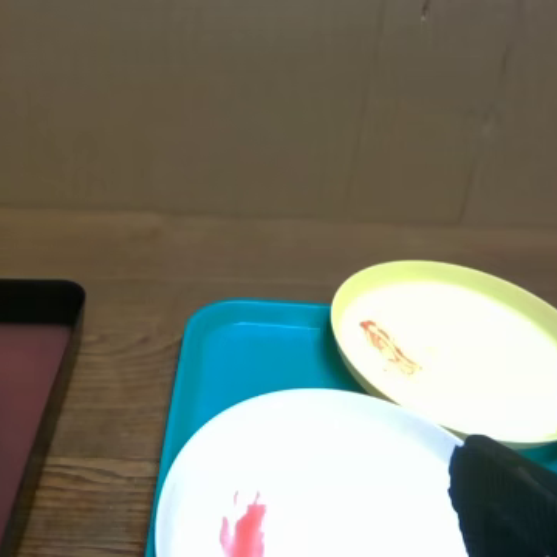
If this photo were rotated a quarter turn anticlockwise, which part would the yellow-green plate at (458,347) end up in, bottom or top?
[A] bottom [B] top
[B] top

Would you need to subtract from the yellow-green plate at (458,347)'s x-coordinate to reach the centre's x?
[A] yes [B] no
[A] yes

